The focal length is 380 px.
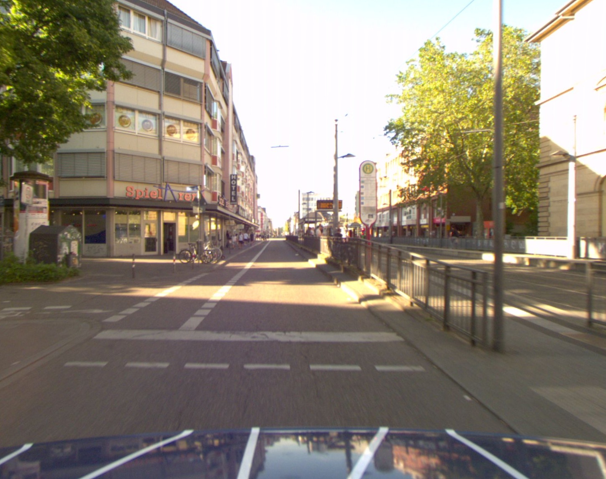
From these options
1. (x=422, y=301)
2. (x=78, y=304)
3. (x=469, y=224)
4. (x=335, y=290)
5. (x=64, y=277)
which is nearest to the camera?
(x=422, y=301)

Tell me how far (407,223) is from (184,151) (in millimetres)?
56118

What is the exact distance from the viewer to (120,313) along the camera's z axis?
291 inches

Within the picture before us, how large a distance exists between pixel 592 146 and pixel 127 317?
2800cm

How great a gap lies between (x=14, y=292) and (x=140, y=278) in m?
4.29

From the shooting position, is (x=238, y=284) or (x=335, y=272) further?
(x=335, y=272)

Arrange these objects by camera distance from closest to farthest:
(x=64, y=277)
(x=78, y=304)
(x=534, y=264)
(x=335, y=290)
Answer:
(x=78, y=304), (x=335, y=290), (x=64, y=277), (x=534, y=264)

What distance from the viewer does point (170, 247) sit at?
1033 inches

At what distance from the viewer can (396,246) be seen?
119 feet

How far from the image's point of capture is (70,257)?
1198cm

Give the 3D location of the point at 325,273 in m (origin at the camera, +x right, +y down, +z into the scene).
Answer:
(0.70, 1.23, 14.15)

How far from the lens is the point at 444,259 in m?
21.0

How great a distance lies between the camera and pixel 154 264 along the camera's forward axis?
18.8 m

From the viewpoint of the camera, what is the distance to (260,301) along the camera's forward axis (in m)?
9.38

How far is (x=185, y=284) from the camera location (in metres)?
12.0

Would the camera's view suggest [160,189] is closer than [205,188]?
Yes

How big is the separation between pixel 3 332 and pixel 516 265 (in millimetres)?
19007

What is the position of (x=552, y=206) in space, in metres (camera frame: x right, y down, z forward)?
(16.94, -2.32, 28.70)

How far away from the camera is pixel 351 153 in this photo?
17188mm

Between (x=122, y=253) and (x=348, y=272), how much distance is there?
16.5 metres

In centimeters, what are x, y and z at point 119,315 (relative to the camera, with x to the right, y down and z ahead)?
(-371, 153, 721)

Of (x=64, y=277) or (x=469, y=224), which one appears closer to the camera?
(x=64, y=277)

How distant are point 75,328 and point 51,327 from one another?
0.48 meters
